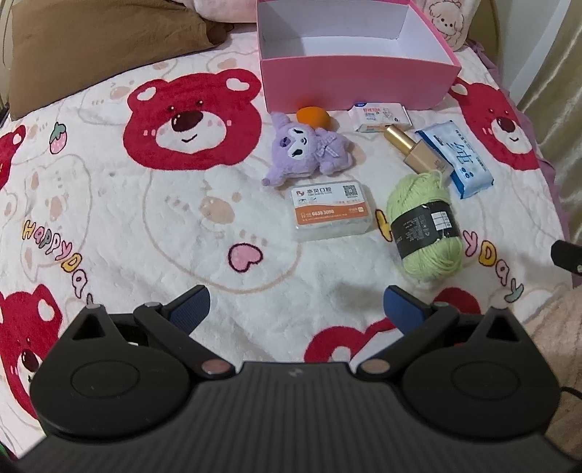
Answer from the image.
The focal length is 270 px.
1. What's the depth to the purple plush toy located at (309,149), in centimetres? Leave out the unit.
32.0
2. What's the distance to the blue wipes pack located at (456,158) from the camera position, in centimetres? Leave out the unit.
33.7
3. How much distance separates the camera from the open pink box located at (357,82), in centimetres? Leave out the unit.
32.2
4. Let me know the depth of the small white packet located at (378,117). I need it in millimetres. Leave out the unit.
357
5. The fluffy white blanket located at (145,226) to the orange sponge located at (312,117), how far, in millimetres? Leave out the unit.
263
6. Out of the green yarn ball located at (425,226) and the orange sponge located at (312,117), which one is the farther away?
orange sponge
